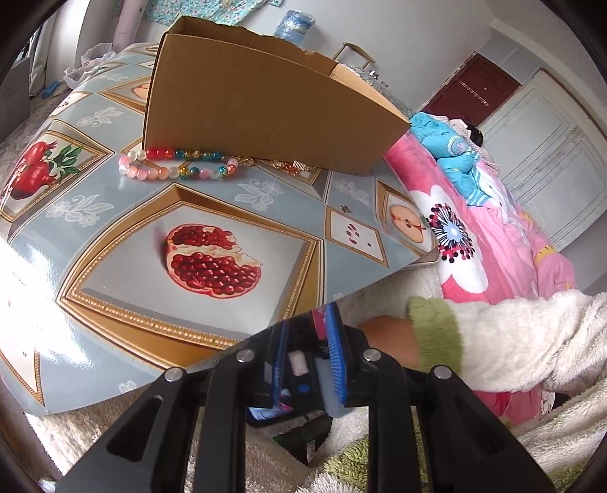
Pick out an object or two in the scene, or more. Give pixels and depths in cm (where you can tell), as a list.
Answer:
- pink flowered blanket (474, 243): 44.4 cm
- multicoloured bead bracelet (178, 167)
- cardboard box (262, 110): 19.3 cm
- table (114, 243): 12.3 cm

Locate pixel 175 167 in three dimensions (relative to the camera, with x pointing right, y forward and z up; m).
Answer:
(-0.118, 0.182, 0.081)

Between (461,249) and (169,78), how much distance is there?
0.530 m

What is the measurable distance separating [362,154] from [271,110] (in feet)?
0.527

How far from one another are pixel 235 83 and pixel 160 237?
143mm

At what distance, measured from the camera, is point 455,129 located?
965 mm

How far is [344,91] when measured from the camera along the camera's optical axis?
0.196 meters

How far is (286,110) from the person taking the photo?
0.202m

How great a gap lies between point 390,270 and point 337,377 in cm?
20.6

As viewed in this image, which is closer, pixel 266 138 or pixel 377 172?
pixel 266 138

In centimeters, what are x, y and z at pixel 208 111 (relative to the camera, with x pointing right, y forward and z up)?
(-8.7, 17.2, 13.1)

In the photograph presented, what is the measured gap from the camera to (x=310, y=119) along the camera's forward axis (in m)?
0.222

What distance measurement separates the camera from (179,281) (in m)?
0.138

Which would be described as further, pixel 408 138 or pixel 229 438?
pixel 408 138

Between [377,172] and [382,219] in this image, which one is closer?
[382,219]

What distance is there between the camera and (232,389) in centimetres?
6.1

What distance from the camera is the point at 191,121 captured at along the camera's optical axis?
0.567ft

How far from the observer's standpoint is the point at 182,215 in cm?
16.5
